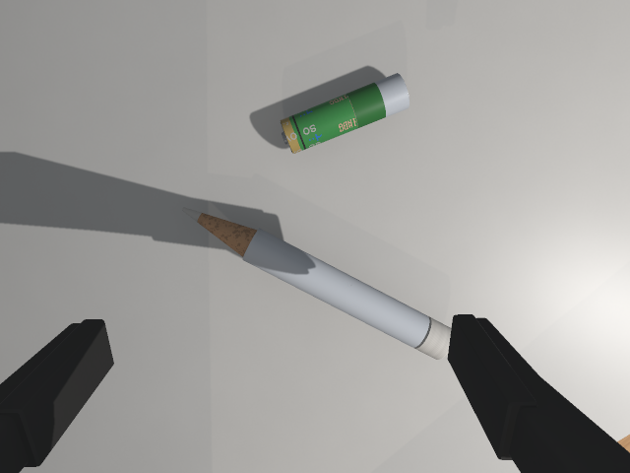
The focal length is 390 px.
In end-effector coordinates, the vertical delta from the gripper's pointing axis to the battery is 2.4 inches up.
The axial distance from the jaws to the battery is 2.4 inches.
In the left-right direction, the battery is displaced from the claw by 0.9 inches right.
